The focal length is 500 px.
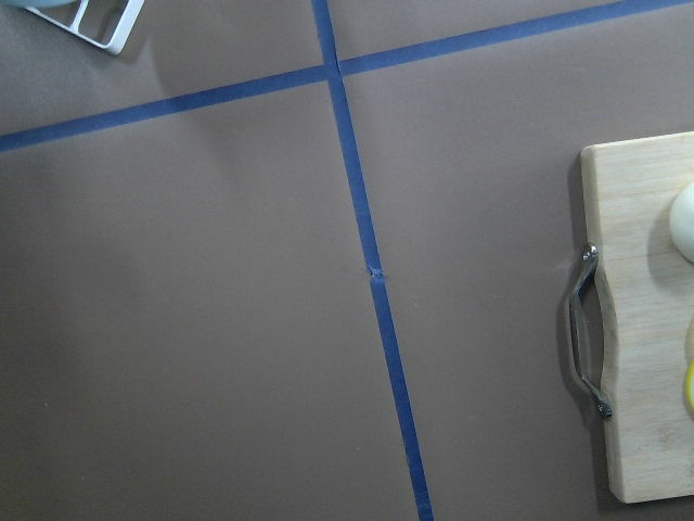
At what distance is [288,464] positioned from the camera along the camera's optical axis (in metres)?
0.346

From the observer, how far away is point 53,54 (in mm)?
321

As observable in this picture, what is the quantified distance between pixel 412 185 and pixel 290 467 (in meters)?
0.208

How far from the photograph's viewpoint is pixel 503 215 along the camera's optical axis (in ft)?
1.087

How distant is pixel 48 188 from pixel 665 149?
394 mm

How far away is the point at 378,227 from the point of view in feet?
1.088

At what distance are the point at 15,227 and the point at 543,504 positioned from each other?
0.403m

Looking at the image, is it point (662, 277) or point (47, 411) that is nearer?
point (662, 277)

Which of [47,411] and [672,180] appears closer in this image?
[672,180]

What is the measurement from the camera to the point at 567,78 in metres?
0.324

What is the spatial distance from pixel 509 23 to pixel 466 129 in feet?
0.234

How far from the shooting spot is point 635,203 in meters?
0.316

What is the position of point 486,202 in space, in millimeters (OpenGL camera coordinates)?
(91, 40, -331)

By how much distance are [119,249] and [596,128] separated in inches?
12.64

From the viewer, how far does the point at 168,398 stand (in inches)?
13.44

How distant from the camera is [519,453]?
1.135 ft

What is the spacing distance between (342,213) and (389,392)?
0.125 m

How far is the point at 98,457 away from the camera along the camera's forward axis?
1.131 ft

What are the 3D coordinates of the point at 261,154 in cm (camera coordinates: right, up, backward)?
(-5.5, 7.1, -32.7)

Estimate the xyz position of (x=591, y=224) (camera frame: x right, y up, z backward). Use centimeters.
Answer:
(15.7, 2.5, -32.4)
